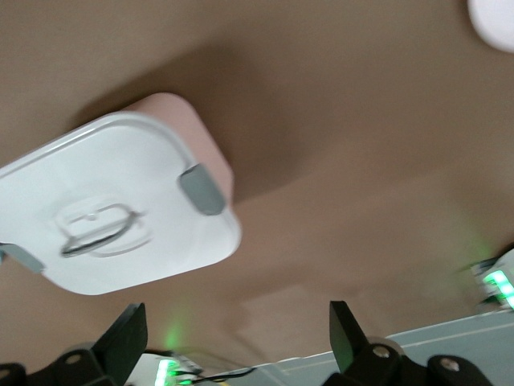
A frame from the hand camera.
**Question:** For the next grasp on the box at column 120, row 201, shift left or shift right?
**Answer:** left

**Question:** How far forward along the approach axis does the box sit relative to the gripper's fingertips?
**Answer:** approximately 22.0cm

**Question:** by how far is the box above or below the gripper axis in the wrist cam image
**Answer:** 2.6cm up

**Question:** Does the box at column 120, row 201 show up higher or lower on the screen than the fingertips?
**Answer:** higher

